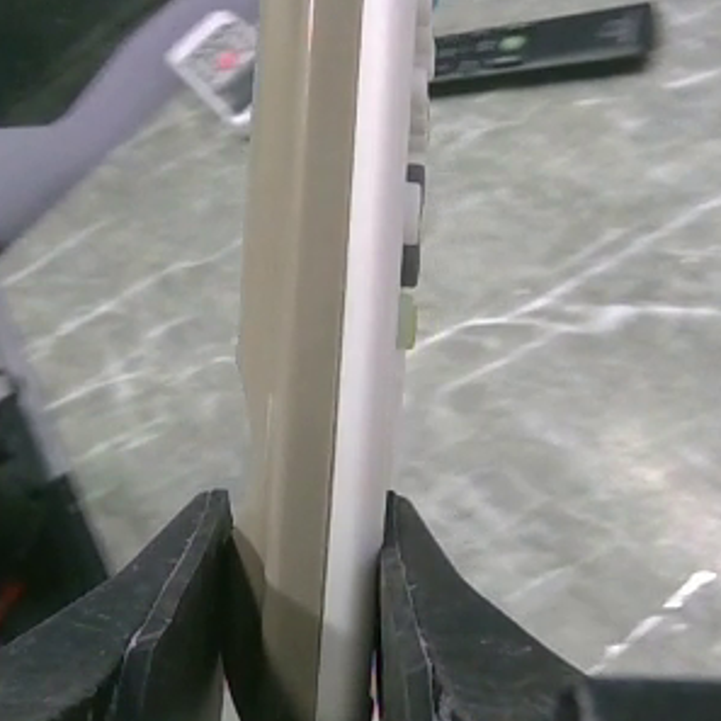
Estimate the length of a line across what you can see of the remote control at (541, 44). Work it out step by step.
Real span ~ 3.2 cm
Edge pixels: (538, 22), (547, 82)
Apparent span = sqrt((547 - 538)**2 + (82 - 22)**2) = 61 px
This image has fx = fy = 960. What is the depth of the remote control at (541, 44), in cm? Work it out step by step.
Depth = focal length * real span / apparent span = 960 * 3.2 / 61 = 50.4 cm
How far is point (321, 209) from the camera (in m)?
0.113
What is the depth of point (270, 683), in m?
0.116
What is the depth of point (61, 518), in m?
0.512
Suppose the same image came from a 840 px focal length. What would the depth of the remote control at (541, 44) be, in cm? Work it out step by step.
Depth = focal length * real span / apparent span = 840 * 3.2 / 61 = 44.1 cm
